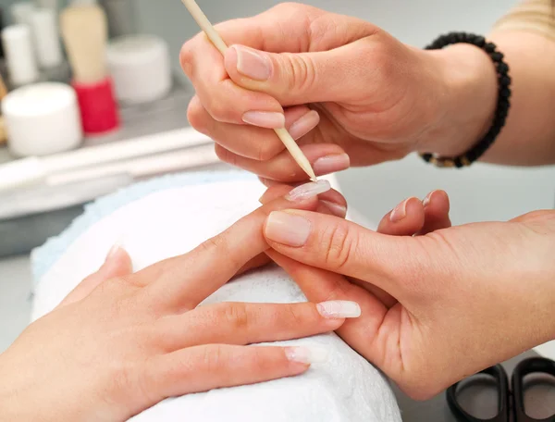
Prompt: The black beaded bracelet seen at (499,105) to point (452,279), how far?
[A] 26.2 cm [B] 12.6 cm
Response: B

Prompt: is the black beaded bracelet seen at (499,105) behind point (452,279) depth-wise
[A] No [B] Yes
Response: B

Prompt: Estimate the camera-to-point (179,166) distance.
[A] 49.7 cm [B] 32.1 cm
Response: A

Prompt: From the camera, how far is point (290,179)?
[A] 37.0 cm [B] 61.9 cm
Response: A

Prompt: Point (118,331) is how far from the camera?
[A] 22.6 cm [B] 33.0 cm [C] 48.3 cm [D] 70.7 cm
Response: B

